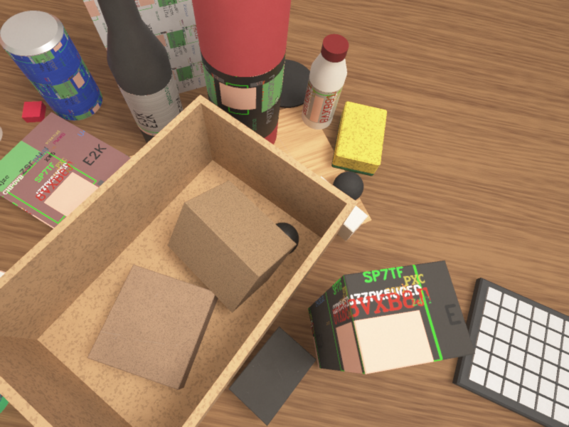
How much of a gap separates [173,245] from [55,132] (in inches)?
9.21

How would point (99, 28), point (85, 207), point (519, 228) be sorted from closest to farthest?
point (85, 207) → point (99, 28) → point (519, 228)

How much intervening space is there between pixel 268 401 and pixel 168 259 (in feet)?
0.640

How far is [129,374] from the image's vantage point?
0.383m

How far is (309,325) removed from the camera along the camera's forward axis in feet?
1.378

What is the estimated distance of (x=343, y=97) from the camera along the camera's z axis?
54.9 cm

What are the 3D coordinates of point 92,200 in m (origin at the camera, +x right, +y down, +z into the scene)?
(-0.175, -0.012, 0.330)

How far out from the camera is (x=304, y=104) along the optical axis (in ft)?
1.637

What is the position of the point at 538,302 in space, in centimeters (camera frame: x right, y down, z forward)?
(30.8, 10.8, 44.0)

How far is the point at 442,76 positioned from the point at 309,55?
21.7 cm

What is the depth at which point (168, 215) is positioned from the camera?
453mm

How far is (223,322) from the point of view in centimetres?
41.0

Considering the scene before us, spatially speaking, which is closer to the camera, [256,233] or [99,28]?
[256,233]

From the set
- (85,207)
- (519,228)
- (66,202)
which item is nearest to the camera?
(85,207)

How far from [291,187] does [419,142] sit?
0.796ft

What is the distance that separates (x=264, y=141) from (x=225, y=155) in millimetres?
94

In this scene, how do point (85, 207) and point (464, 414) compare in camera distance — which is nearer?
point (85, 207)

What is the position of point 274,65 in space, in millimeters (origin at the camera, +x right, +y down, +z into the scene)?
(-9, -146, 357)

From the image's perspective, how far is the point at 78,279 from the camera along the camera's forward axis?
0.386m

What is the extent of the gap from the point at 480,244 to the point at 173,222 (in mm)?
398

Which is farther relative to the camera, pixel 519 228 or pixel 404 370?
pixel 519 228

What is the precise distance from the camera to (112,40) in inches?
13.24

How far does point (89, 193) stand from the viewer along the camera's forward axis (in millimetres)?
438
